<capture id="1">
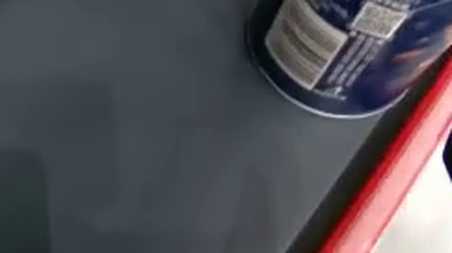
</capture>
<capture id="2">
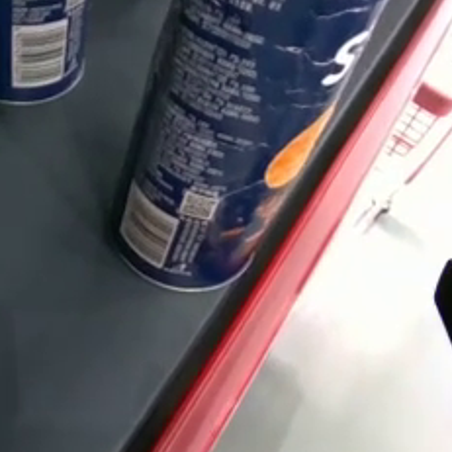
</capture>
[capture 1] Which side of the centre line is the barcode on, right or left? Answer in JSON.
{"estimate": "right"}
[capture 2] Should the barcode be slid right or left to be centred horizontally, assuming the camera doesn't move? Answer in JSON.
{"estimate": "right"}
